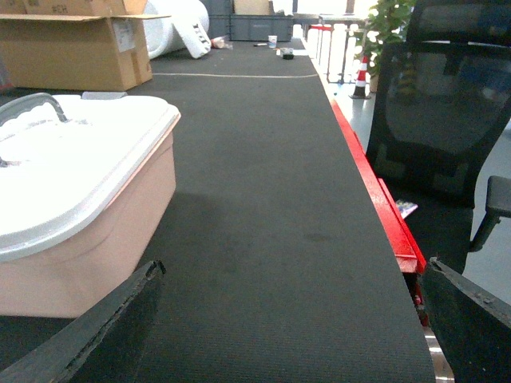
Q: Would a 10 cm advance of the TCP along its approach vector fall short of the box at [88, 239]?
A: yes
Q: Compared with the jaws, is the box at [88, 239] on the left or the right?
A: left
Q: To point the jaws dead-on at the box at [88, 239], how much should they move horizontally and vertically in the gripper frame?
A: left by 15.8 cm; down by 9.7 cm
